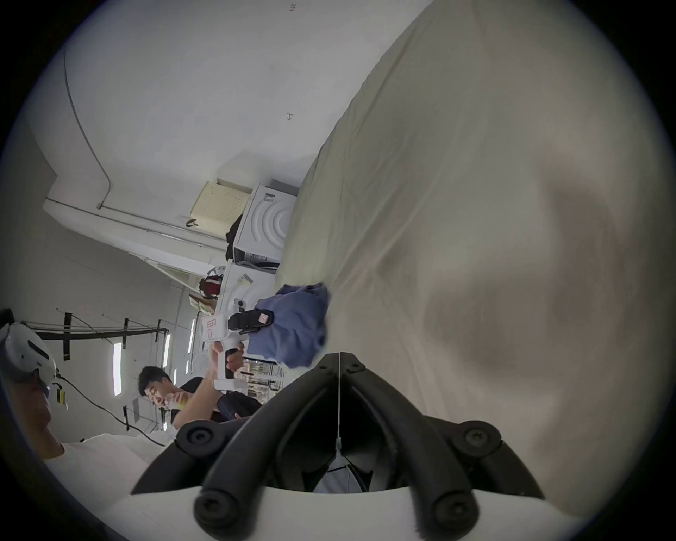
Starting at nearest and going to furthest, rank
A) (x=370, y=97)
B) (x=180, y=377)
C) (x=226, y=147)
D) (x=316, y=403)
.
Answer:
(x=316, y=403)
(x=370, y=97)
(x=226, y=147)
(x=180, y=377)

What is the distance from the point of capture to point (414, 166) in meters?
0.205

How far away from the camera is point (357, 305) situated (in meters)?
0.262

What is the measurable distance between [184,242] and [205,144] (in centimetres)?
116.5

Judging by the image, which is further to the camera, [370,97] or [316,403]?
[370,97]

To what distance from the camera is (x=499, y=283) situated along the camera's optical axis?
0.102 metres

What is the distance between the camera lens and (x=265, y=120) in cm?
95.6

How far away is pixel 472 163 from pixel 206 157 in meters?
1.835

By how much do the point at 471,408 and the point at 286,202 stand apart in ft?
5.146

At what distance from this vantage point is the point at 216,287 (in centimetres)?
109.8

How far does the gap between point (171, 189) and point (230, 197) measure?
0.965 m

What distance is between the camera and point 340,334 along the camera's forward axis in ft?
0.948

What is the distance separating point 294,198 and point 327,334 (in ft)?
4.528

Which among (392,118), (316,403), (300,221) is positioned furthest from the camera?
(300,221)

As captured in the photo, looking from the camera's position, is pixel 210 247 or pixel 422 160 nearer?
pixel 422 160

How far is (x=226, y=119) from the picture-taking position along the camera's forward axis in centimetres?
91.8

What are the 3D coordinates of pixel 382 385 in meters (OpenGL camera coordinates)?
(0.018, -0.047, -0.073)

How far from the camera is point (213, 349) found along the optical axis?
0.416 metres

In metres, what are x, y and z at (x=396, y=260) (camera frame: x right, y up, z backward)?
(0.063, 0.011, -0.208)

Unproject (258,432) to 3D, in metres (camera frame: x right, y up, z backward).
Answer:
(-0.024, -0.048, -0.044)

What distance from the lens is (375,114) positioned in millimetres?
350

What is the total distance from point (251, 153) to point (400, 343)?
157.1cm

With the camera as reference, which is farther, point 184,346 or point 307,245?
point 184,346
